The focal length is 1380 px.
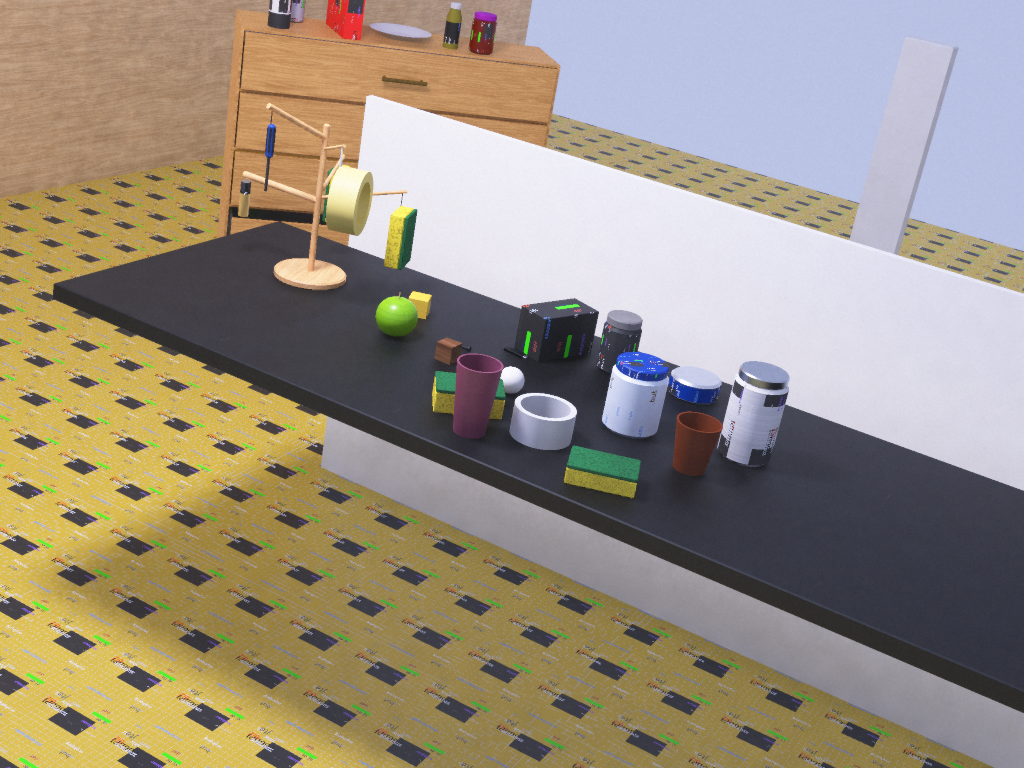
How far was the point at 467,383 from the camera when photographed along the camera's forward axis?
6.495 ft

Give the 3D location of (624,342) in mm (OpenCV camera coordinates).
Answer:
(187, -69, 2297)

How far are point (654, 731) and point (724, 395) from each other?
66.8 cm

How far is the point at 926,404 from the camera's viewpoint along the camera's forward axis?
98.34 inches

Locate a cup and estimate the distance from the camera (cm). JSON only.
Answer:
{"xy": [475, 393], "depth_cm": 198.3}

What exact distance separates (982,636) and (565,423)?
2.098ft

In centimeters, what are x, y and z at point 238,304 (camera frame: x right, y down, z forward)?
(-46.2, -13.4, 234.1)

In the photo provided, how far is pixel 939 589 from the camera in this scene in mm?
1839

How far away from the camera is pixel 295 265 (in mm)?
2519

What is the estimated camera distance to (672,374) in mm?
2290

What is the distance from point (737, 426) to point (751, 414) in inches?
1.22

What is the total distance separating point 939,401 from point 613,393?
723 mm

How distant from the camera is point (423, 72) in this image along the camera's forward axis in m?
3.835

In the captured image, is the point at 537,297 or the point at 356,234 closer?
the point at 356,234

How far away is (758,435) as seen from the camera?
206.2cm

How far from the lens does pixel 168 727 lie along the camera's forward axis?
92.21 inches

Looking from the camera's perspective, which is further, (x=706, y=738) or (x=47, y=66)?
(x=47, y=66)

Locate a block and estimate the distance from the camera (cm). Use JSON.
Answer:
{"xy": [421, 303], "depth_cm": 240.8}

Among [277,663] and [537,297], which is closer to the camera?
[277,663]
